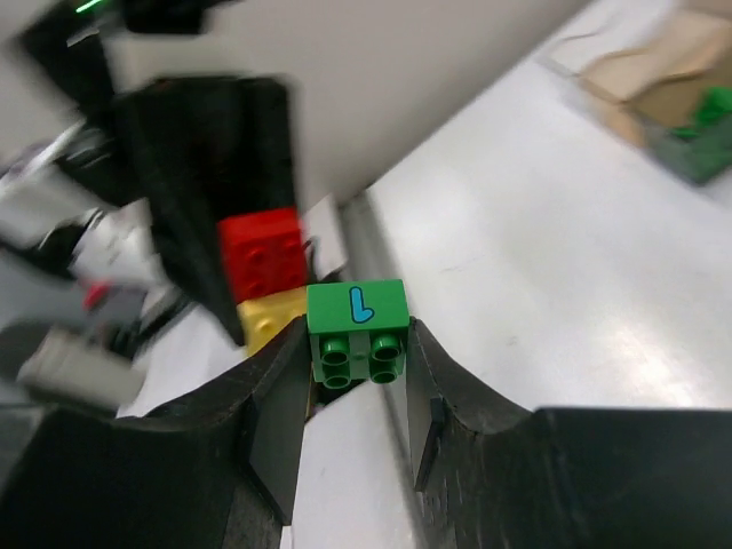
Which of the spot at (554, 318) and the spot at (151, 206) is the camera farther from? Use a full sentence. Comparing how far the spot at (554, 318) and the spot at (151, 206) are from the camera, the farther is the spot at (554, 318).
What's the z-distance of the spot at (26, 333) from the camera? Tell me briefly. The depth of the spot at (26, 333) is 92.7in.
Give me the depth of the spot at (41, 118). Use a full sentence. In camera coordinates, the spot at (41, 118) has a depth of 24.6in.
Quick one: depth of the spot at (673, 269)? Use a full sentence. The distance between the lens and the spot at (673, 269) is 14.3in.
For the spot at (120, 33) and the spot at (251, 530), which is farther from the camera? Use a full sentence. Seen from the camera, of the spot at (120, 33) and the spot at (251, 530) the further one is the spot at (120, 33).
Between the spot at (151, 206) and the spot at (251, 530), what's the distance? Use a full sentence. Taking depth into account, the spot at (151, 206) and the spot at (251, 530) are 7.1in apart.
